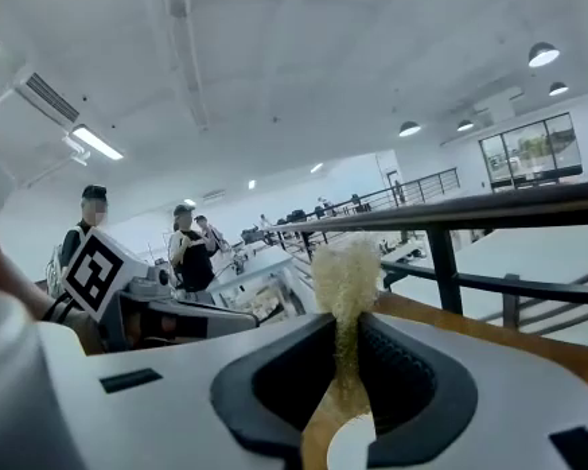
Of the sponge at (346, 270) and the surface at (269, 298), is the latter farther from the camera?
yes
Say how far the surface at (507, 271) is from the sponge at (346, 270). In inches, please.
89.1
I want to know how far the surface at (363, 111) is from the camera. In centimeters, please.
421.1
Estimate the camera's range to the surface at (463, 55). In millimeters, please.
2130
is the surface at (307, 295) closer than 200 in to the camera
yes
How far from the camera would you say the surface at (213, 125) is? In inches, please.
155.9
